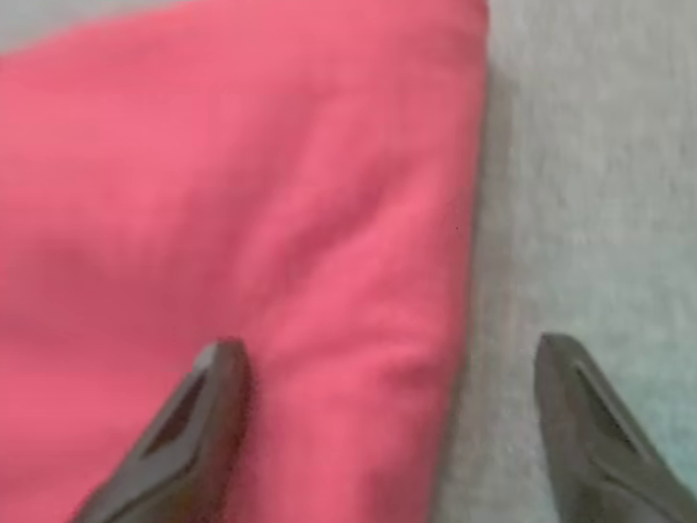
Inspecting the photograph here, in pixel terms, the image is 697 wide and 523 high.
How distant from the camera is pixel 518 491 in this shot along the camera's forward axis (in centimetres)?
10.2

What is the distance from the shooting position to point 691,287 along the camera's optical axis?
0.383 ft

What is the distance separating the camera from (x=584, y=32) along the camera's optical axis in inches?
6.75

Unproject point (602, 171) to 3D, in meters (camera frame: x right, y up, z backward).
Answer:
(0.050, 0.018, -0.140)

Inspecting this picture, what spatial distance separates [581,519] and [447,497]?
2.6 cm

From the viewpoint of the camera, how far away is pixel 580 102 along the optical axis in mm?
155

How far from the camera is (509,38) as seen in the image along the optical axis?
0.580ft

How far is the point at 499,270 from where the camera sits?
0.13 meters

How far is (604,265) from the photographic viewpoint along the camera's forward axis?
0.407 feet

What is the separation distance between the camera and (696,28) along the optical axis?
0.16 meters

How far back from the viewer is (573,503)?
0.08 meters

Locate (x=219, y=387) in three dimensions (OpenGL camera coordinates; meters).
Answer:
(-0.017, -0.017, -0.094)

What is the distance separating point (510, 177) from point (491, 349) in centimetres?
4.2

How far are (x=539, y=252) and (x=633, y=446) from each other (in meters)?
0.05

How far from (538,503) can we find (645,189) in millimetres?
66

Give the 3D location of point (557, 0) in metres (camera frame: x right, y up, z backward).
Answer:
(0.053, 0.066, -0.183)
